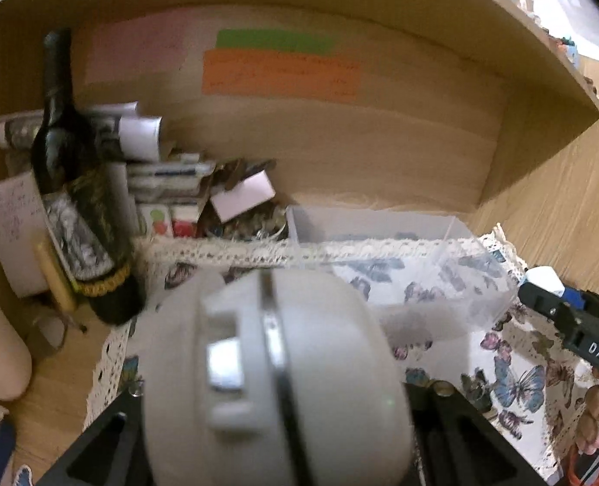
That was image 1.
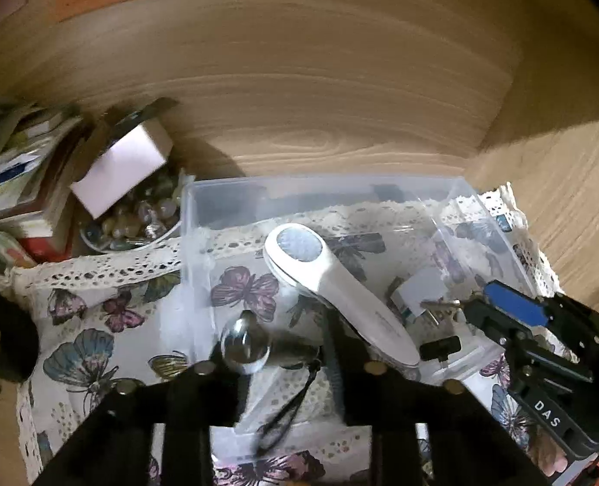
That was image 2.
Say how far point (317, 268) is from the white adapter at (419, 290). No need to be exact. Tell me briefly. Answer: The distance is about 8 cm.
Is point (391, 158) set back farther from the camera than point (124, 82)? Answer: Yes.
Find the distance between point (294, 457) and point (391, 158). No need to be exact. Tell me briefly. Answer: The distance is about 34 cm.
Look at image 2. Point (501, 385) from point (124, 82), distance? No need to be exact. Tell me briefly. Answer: ~44 cm
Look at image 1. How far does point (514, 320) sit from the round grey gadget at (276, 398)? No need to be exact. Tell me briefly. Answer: Just about 40 cm.
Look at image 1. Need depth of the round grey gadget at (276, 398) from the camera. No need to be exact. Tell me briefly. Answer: Its depth is about 6 cm.
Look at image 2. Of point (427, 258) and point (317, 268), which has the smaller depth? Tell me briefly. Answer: Point (317, 268) is closer to the camera.
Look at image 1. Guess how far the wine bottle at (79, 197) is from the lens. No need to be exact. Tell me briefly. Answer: 15 cm, roughly.
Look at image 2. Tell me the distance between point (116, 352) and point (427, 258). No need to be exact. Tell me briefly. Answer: That's roughly 29 cm.
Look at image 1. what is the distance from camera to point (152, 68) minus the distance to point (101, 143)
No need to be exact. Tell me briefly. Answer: Around 7 cm, I think.
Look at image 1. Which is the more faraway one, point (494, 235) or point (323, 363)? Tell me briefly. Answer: The farther one is point (494, 235).
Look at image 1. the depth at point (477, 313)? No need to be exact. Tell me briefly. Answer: Somewhere near 23 cm.
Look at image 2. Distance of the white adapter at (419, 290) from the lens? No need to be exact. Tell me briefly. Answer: It's 18 cm away.
